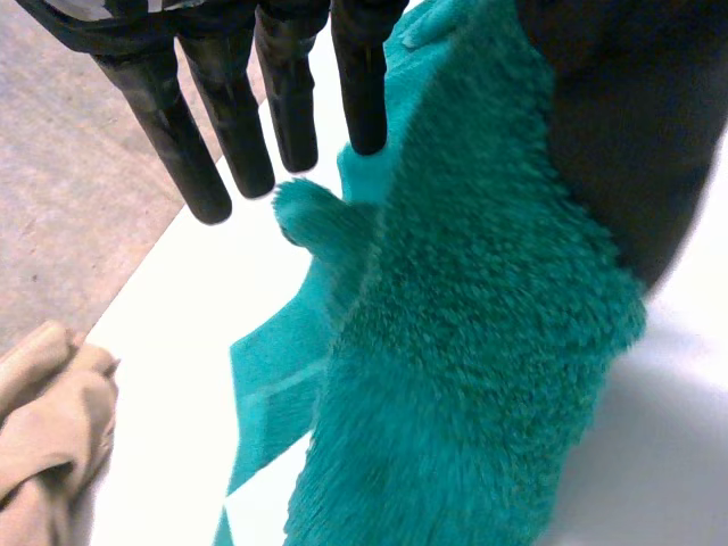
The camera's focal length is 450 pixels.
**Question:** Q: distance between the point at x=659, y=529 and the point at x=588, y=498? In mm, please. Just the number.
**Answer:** 19

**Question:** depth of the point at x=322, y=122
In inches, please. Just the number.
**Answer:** 19

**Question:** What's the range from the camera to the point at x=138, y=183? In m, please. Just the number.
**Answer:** 0.67

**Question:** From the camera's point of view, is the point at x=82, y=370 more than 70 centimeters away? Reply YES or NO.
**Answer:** NO.

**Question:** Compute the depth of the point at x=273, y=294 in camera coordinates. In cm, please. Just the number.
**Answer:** 32

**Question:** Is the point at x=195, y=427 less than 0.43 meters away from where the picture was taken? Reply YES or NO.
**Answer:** YES.

